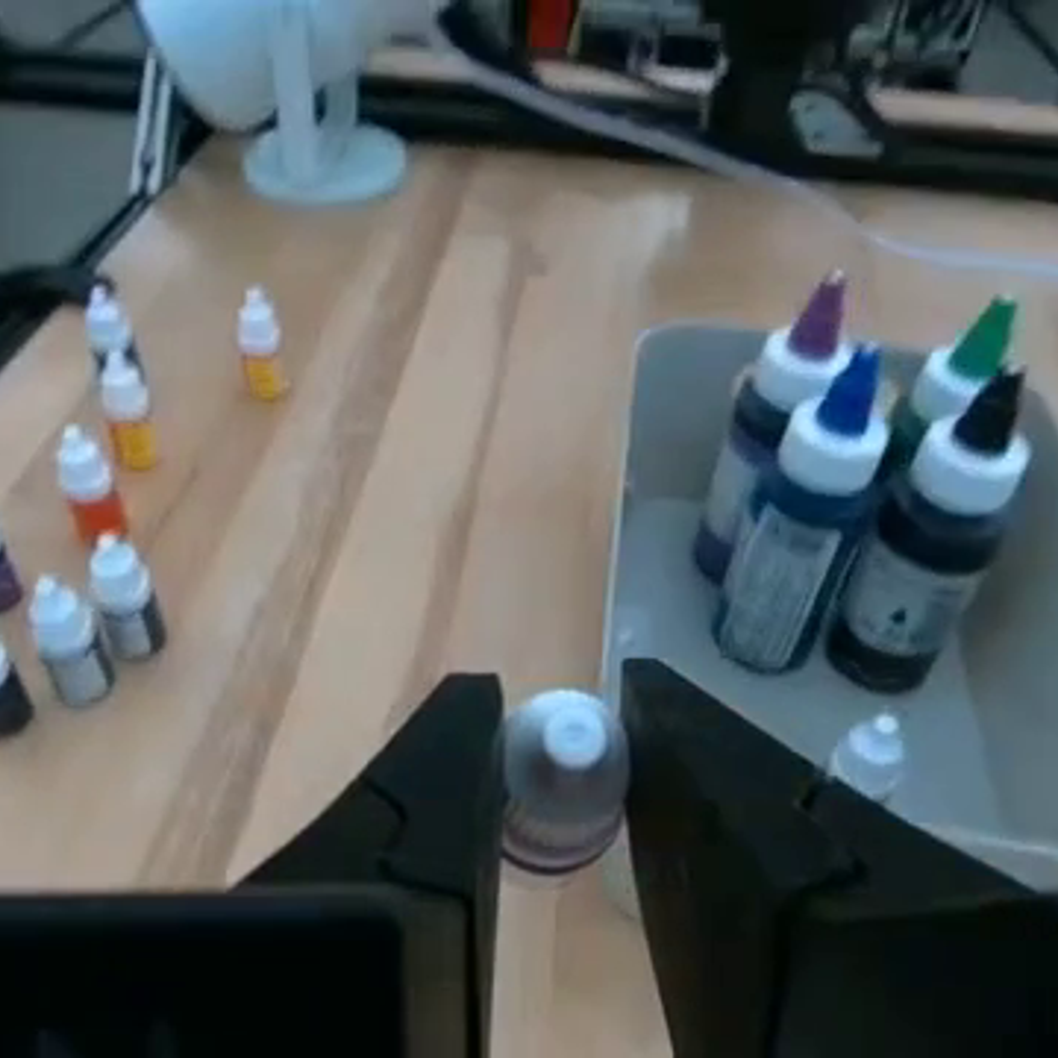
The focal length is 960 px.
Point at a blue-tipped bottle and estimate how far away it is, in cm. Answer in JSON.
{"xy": [809, 504], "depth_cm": 27.6}
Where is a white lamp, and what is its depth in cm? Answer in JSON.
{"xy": [257, 54], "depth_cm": 51.4}
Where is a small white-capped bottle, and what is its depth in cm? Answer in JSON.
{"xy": [80, 665], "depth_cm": 30.1}
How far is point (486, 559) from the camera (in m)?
0.366
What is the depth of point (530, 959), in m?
0.258
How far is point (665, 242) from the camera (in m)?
0.552
